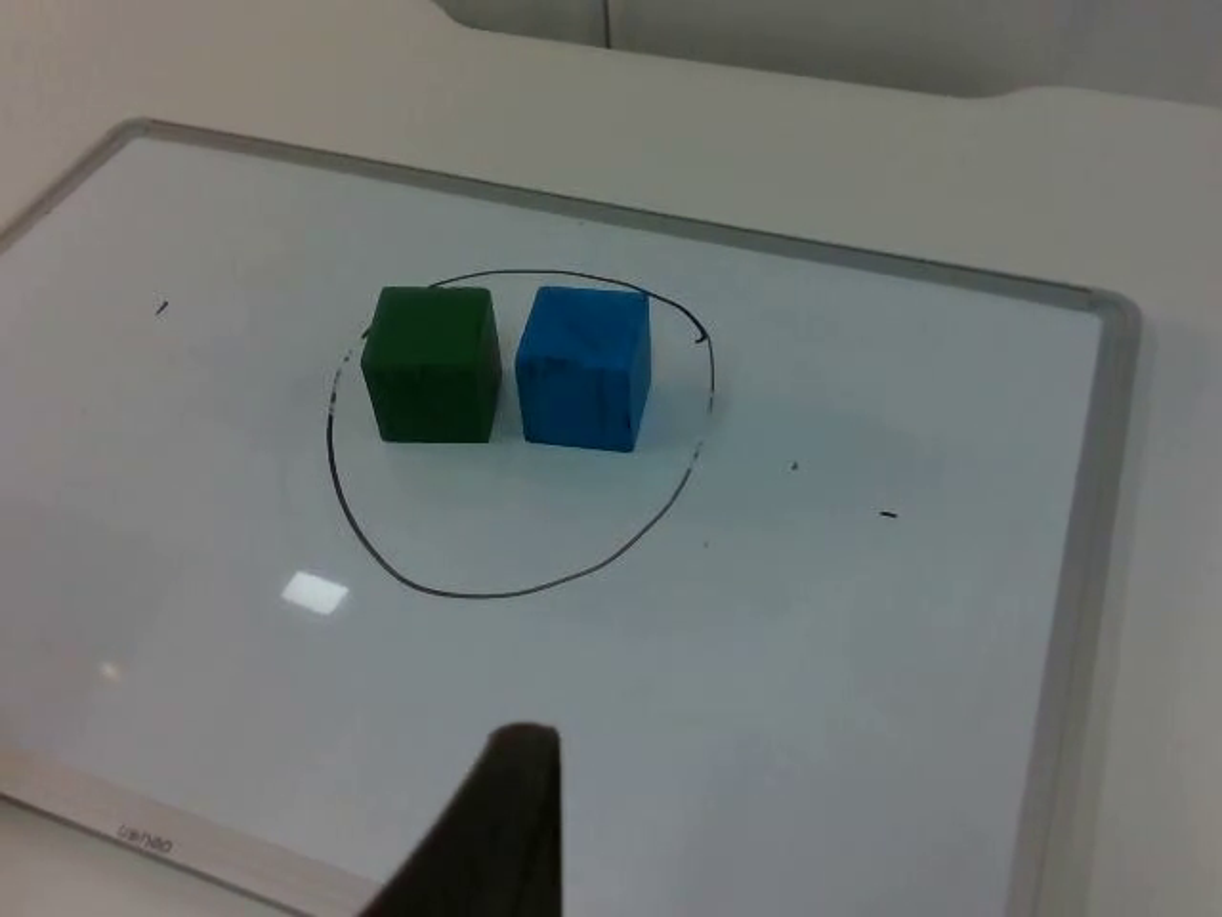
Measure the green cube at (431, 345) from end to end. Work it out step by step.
Physical size ≈ 6.5 cm
Edge pixels: (429, 440), (433, 289)
Size in pixels = √((433 − 429)² + (440 − 289)²) = 151 px
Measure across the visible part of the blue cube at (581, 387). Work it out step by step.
Physical size ≈ 6.7 cm
Edge pixels: (576, 445), (590, 289)
Size in pixels = √((590 − 576)² + (445 − 289)²) = 157 px
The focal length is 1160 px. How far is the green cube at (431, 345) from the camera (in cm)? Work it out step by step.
Depth = focal length × physical size ÷ size in pixels = 1160 × 6.5 ÷ 151 = 49.9 cm
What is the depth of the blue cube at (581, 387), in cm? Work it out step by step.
Depth = focal length × physical size ÷ size in pixels = 1160 × 6.7 ÷ 157 = 49.5 cm
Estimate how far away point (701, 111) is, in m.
0.694
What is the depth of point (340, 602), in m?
0.458
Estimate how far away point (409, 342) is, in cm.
48.2
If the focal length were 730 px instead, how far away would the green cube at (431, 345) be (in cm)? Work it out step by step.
Depth = focal length × physical size ÷ size in pixels = 730 × 6.5 ÷ 151 = 31.4 cm
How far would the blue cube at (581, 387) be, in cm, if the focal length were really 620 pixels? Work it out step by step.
Depth = focal length × physical size ÷ size in pixels = 620 × 6.7 ÷ 157 = 26.5 cm
